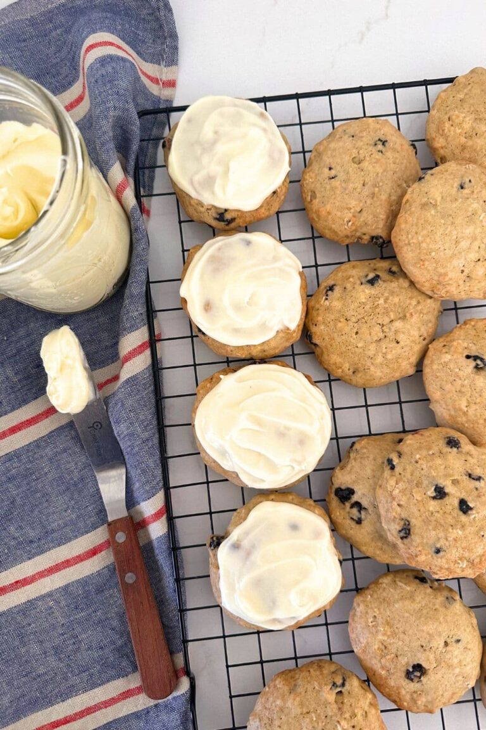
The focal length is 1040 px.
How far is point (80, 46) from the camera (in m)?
0.533
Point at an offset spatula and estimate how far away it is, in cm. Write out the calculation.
Location: (128, 552)
Edge pixels: (95, 385), (162, 699)
Span in the image = √((162 - 95)² + (699 - 385)²) = 321 px
Physical span ≈ 16.0 cm
Distance = focal length × physical span / span in the image = 1040 × 16.0 / 321 = 51.8 cm
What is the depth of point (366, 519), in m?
0.516
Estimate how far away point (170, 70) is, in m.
0.549
